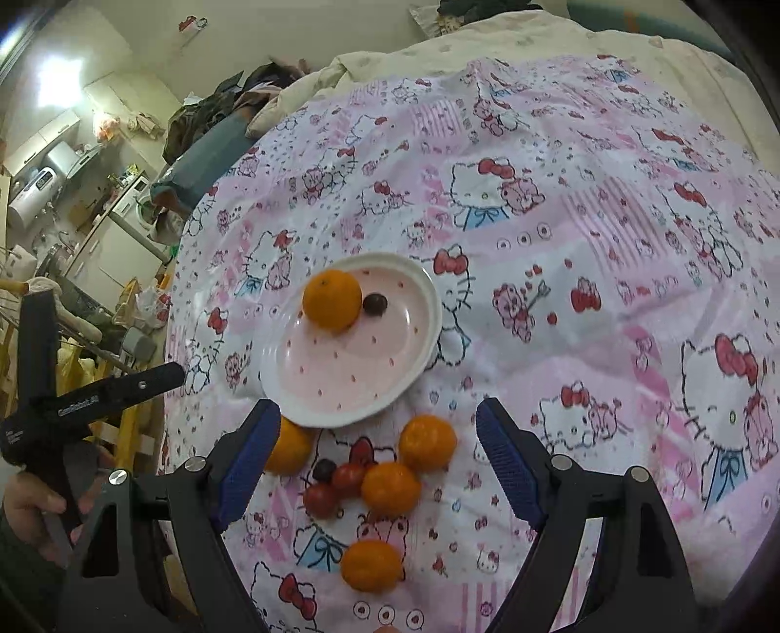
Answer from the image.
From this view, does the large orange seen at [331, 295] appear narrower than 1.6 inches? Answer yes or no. No.
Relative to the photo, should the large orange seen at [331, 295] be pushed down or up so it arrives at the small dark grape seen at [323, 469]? down
